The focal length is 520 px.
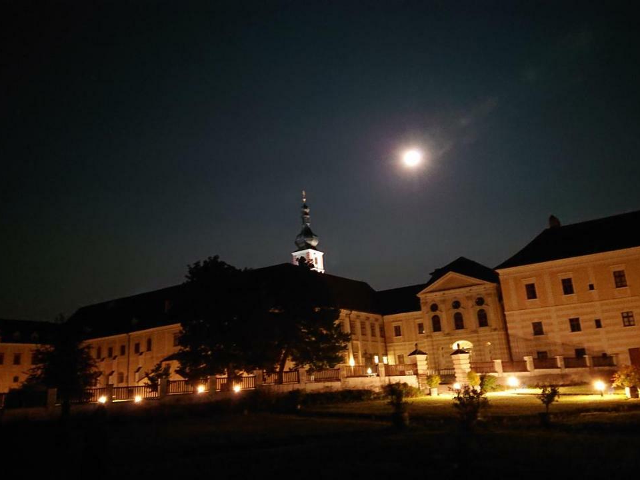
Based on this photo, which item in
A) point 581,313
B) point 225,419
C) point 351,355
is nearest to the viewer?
point 225,419

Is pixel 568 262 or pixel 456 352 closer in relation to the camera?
pixel 456 352

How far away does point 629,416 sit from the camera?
16.2m

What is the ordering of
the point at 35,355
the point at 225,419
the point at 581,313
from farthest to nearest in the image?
the point at 581,313 → the point at 35,355 → the point at 225,419

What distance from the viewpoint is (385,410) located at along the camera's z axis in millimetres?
22109

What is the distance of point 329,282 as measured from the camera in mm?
54825

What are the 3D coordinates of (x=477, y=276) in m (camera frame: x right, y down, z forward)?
(14.33, 3.32, 47.96)

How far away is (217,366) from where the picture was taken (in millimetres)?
29113

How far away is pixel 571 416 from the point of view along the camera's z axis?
16981mm

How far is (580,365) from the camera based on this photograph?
3168 centimetres

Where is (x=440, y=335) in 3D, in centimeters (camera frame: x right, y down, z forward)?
(1108, 884, 4843)

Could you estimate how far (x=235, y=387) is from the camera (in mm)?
27856

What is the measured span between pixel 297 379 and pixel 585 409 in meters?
16.1

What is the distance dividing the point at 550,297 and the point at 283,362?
2178 centimetres

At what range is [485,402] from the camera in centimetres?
1636

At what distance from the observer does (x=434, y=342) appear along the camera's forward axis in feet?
160

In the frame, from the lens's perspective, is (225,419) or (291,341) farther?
(291,341)

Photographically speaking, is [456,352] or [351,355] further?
[351,355]

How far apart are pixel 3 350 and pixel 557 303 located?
56268 millimetres

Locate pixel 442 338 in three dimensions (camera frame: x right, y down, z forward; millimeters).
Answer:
(11235, 9067, 48310)

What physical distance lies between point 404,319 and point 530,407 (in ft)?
115

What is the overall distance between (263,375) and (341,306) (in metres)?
22.3

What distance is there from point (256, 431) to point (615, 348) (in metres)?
30.2
